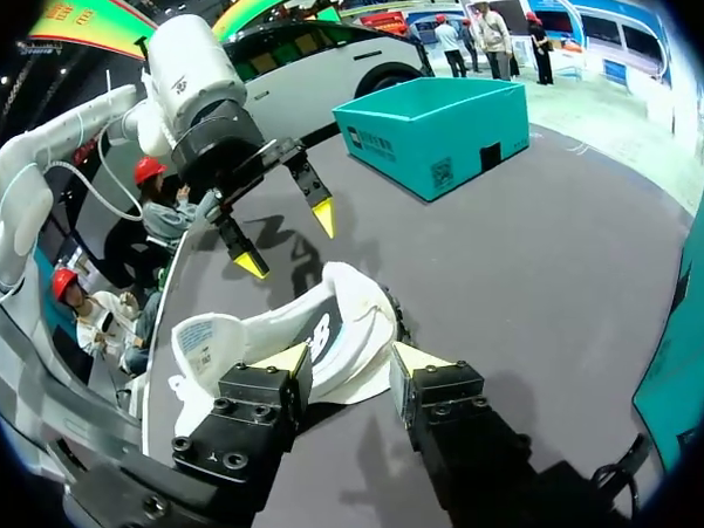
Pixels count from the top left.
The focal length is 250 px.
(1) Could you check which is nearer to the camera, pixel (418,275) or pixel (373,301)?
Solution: pixel (373,301)
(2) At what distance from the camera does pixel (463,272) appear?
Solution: 0.27 metres
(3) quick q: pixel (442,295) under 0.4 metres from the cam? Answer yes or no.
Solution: yes
